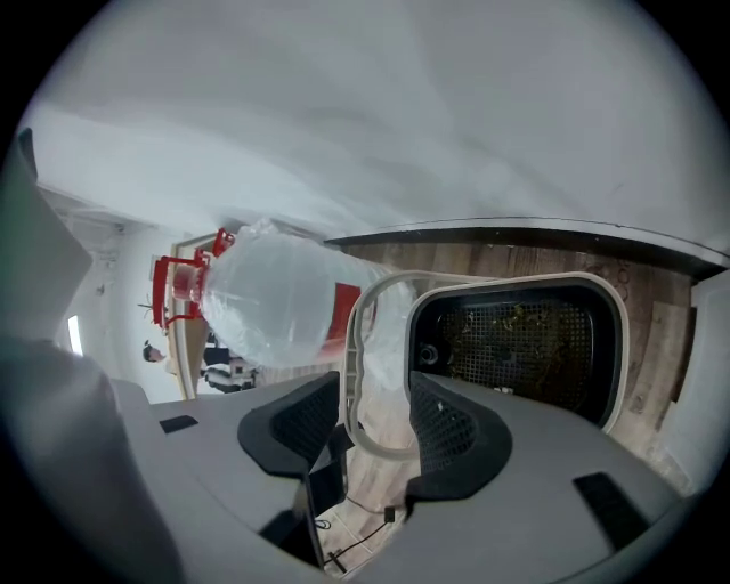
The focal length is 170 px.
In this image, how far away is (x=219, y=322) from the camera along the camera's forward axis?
218 mm

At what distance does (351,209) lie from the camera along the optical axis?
390 millimetres

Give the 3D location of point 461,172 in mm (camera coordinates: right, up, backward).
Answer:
(119, 145, -178)

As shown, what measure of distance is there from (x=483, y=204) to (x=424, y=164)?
11.8 centimetres

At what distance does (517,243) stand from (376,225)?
13.42 inches

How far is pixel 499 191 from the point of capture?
18.0 cm

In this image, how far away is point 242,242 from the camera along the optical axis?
0.244m

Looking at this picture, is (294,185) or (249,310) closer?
(249,310)

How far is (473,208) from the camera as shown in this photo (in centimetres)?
24.5

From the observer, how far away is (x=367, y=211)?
15.12 inches

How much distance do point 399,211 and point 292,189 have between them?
0.803 ft

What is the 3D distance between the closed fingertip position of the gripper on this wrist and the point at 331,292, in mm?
199

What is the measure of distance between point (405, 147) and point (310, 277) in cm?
22.9

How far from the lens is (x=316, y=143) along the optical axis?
187 mm

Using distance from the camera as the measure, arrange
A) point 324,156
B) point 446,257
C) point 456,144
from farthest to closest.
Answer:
point 446,257, point 324,156, point 456,144

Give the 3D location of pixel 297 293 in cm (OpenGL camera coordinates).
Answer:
(-11.0, -1.0, -25.8)

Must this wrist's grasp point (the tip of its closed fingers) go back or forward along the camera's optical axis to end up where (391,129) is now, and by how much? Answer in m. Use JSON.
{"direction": "forward", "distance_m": 0.038}

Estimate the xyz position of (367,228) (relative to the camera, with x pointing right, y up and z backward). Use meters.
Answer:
(0.002, 0.174, -0.495)

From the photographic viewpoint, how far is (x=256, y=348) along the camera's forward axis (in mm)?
242

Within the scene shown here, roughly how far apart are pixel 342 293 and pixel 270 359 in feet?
0.562

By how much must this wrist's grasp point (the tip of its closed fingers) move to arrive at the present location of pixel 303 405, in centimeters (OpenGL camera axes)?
(-2.1, 0.0, 4.1)

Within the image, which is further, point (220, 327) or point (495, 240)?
point (495, 240)

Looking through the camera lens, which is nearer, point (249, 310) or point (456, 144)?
point (456, 144)

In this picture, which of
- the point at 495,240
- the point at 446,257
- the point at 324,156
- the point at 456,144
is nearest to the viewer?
the point at 456,144

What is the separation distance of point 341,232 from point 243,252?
1.298 ft

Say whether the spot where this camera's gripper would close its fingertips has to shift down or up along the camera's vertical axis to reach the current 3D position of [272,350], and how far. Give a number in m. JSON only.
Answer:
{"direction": "down", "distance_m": 0.050}

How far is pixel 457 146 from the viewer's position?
5.53 inches
